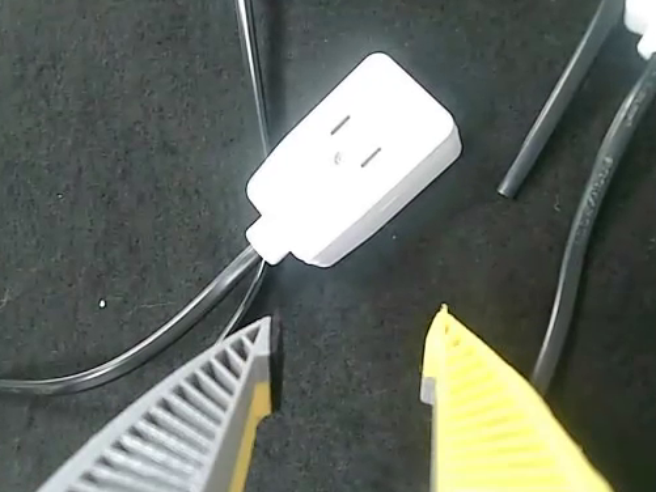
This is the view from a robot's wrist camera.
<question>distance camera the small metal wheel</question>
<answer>No small metal wheel in view.</answer>
